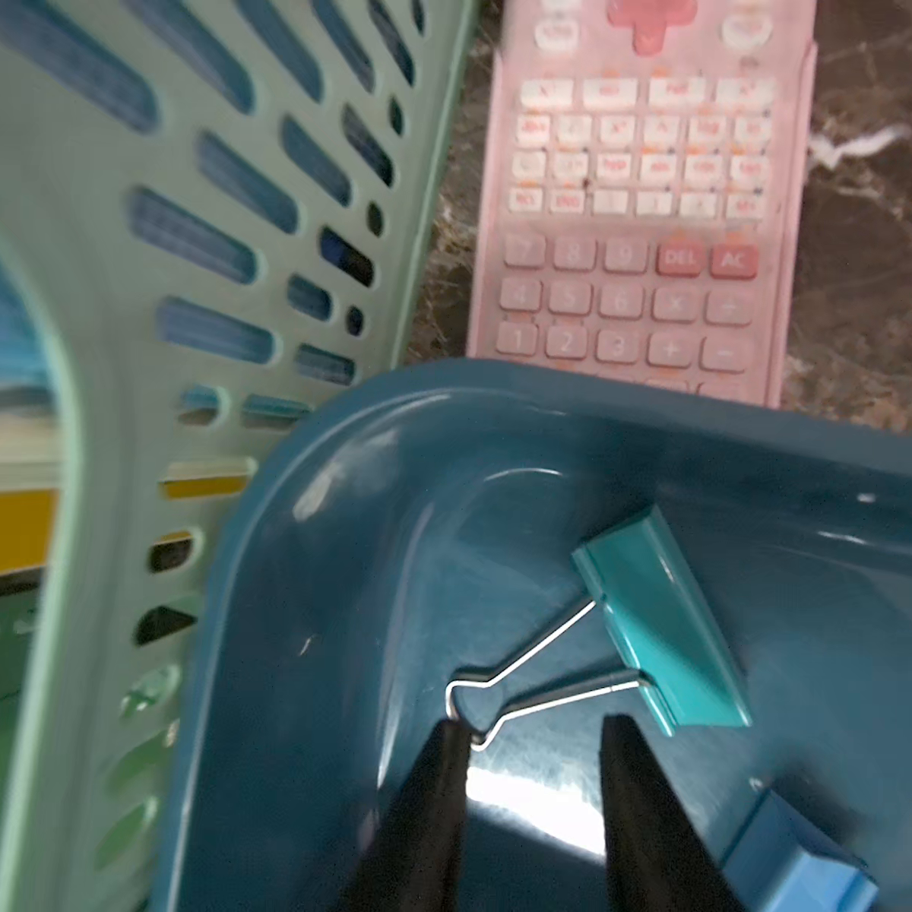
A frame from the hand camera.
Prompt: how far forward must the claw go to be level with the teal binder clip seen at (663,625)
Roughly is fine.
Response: 4 centimeters

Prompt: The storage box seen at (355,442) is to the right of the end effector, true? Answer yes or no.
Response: no

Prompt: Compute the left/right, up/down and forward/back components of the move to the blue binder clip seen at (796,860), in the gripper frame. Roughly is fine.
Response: right 6 centimeters, down 5 centimeters and forward 1 centimeter

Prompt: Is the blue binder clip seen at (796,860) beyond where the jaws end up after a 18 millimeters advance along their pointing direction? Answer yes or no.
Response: no

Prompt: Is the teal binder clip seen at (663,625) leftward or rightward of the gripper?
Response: right

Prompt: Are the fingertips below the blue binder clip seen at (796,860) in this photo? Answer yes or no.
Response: no

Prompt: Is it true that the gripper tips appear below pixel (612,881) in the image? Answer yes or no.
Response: no

